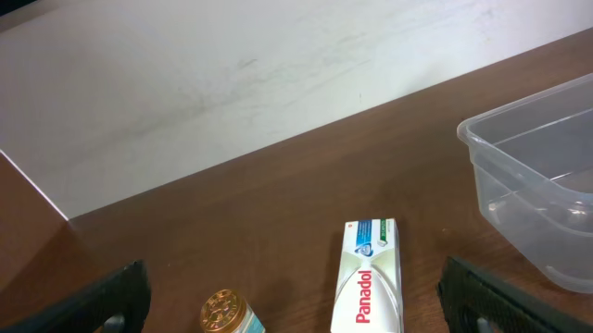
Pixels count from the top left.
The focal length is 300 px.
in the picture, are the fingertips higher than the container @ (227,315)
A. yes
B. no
A.
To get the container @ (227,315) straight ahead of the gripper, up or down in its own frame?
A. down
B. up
A.
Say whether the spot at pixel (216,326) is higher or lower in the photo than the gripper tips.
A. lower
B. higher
A.
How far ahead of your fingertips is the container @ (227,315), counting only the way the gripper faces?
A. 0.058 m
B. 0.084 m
B.
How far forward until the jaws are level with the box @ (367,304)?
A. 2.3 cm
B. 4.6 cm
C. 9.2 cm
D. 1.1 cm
C.
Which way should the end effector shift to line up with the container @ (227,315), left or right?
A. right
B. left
B.
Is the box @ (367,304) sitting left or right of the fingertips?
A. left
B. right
B.
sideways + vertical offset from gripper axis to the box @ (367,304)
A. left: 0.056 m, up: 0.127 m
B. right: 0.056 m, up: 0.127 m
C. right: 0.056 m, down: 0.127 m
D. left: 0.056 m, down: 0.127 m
C.
